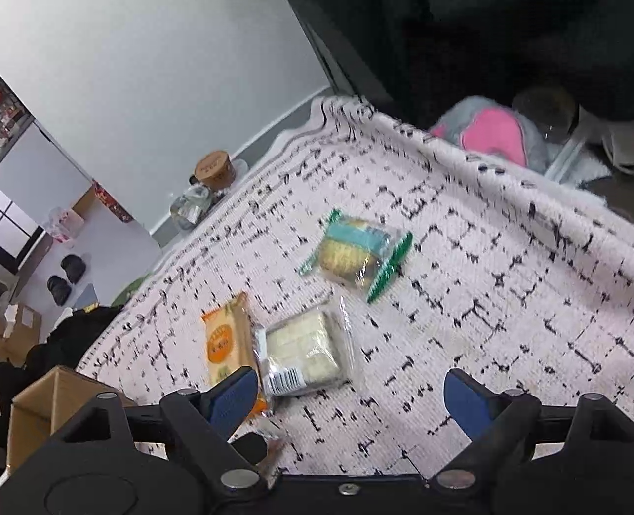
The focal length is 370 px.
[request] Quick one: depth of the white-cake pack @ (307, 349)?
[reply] 0.234 metres.
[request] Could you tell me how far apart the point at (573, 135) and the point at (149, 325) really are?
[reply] 0.465 metres.
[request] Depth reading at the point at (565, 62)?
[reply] 0.182 metres.
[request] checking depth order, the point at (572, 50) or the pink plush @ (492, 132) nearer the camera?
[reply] The point at (572, 50).
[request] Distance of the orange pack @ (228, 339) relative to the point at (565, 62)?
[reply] 0.318 metres.
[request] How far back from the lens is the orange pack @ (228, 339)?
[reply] 0.270 metres.
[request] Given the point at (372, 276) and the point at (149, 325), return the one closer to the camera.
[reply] The point at (372, 276).
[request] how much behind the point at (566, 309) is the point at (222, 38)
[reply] 0.904 metres.
